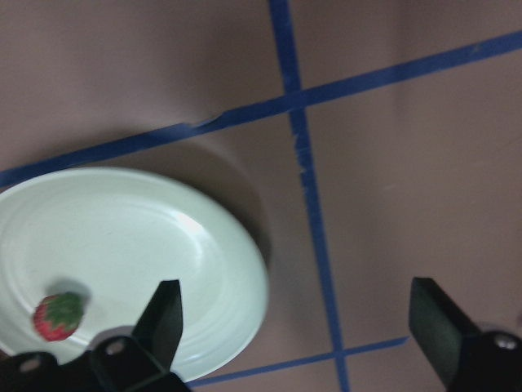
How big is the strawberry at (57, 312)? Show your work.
Real size ≈ 3.0 cm
Opposite edges: (54, 295), (62, 339)
Size in pixels = √((62 - 54)² + (339 - 295)²) = 45 px
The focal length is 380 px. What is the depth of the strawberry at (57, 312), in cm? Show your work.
Distance = focal length × real size / size in pixels = 380 × 3.0 / 45 = 25.3 cm
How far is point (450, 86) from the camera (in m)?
0.213
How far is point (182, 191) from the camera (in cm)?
22.2
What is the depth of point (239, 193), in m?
0.241
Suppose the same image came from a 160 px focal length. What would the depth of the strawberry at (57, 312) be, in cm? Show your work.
Distance = focal length × real size / size in pixels = 160 × 3.0 / 45 = 10.7 cm
